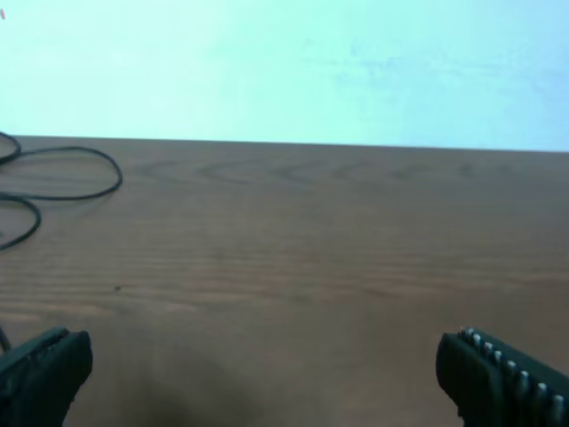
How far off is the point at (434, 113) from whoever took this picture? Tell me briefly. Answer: The z-distance from the camera to the point at (434, 113) is 0.70 m.
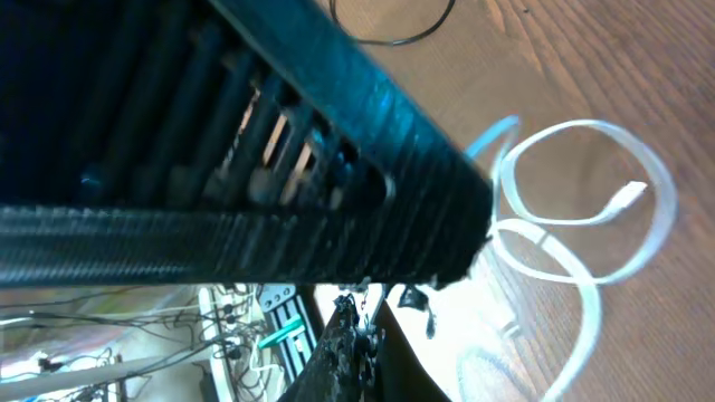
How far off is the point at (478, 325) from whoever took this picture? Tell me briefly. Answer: The z-distance from the camera to the point at (478, 325) is 0.38 m.
